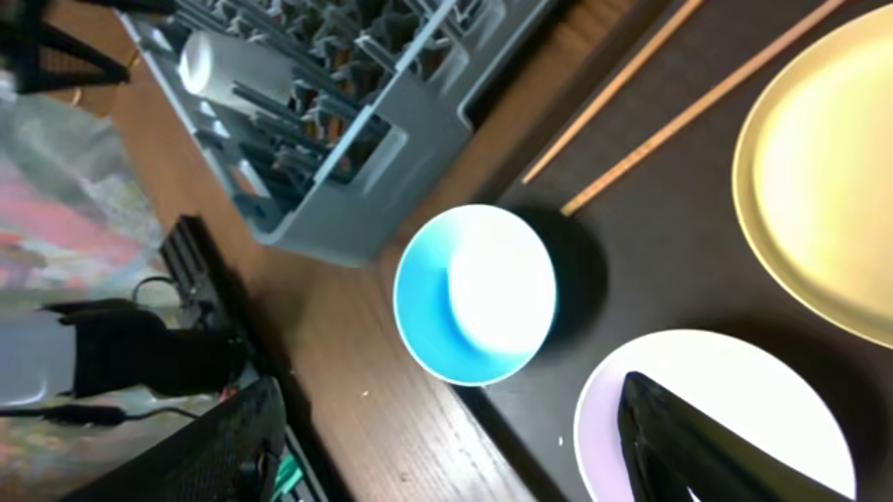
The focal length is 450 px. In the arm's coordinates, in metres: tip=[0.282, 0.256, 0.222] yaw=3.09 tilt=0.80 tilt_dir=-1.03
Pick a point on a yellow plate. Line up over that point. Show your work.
Yellow plate: pixel (814, 154)
Going straight down, the gripper lands at: (606, 372)
Offset right in the image ≈ 0.113 m
Offset up in the image ≈ 0.121 m
Image right, in the arm's axes = (cos(yaw), sin(yaw)) = (cos(3.09), sin(3.09)) = (-0.999, 0.052)
Image up, in the arm's axes = (-sin(yaw), cos(yaw)) = (-0.052, -0.999)
Move = offset right × image right + offset up × image up = 0.113 × (-0.999, 0.052) + 0.121 × (-0.052, -0.999) = (-0.119, -0.115) m
Goal = tip + move = (0.282, 0.256) + (-0.119, -0.115) = (0.163, 0.141) m
Distance to move = √((-0.119)² + (-0.115)²) = 0.165 m
Lined up before moving (within 0.02 m)? 0.165 ≥ 0.02, so no
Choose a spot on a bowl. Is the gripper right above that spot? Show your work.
Bowl: pixel (476, 290)
Going straight down, the gripper lands at: (606, 372)
Offset right in the image ≈ -0.100 m
Offset up in the image ≈ 0.055 m
Image right, in the arm's axes = (cos(yaw), sin(yaw)) = (cos(3.09), sin(3.09)) = (-0.999, 0.052)
Image up, in the arm's axes = (-sin(yaw), cos(yaw)) = (-0.052, -0.999)
Move = offset right × image right + offset up × image up = -0.100 × (-0.999, 0.052) + 0.055 × (-0.052, -0.999) = (0.097, -0.060) m
Goal = tip + move = (0.282, 0.256) + (0.097, -0.060) = (0.379, 0.196) m
Distance to move = √(0.097² + (-0.060)²) = 0.114 m
Lined up (within 0.02 m)? 0.114 ≥ 0.02, so no
